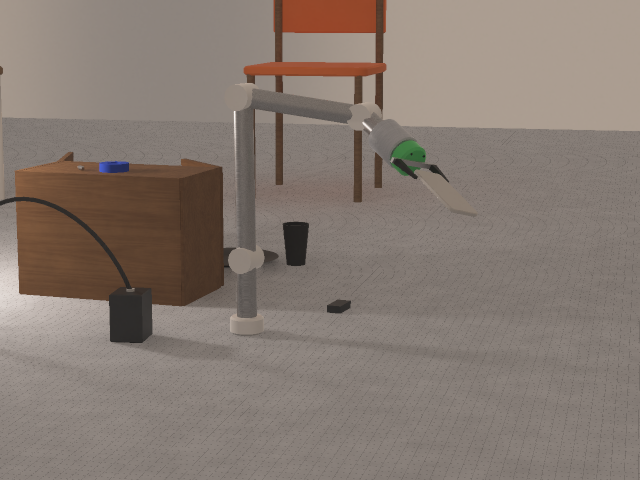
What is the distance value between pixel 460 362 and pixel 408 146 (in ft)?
1.395

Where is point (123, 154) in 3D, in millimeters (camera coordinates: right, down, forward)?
(-890, -387, 6173)

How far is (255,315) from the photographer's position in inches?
110.79

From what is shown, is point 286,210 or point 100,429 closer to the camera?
point 100,429

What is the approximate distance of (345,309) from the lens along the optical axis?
3029 millimetres

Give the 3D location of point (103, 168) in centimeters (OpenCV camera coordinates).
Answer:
(-49.6, -16.4, 312.4)

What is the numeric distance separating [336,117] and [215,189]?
56.4 centimetres

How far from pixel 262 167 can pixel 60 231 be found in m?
2.590

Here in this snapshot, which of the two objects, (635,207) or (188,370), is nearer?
(188,370)

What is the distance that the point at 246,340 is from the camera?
276.2 cm

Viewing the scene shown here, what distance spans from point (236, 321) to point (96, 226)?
19.69 inches

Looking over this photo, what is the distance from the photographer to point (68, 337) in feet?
9.136

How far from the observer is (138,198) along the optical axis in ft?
10.046

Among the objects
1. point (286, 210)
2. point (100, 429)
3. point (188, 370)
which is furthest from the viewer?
point (286, 210)

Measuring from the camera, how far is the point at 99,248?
3113mm

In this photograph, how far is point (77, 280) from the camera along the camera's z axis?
3.145 metres

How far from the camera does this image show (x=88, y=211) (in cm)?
310.7

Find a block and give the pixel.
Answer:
[338, 306]
